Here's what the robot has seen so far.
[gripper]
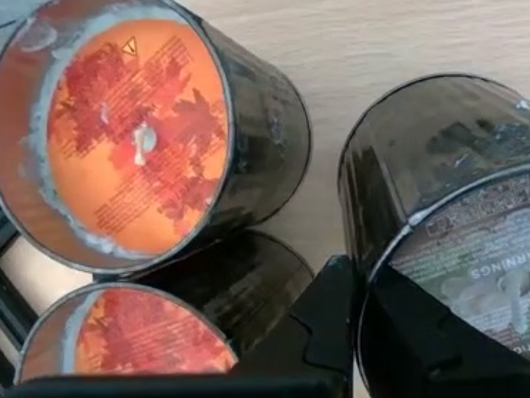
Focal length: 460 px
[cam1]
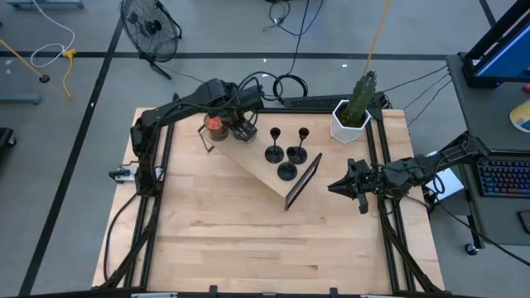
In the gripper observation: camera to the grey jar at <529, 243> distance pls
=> 11.4 centimetres.
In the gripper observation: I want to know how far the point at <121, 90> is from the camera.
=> 14.3 centimetres.
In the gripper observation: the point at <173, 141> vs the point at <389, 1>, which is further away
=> The point at <389, 1>.
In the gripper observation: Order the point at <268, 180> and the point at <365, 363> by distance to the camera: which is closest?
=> The point at <365, 363>.
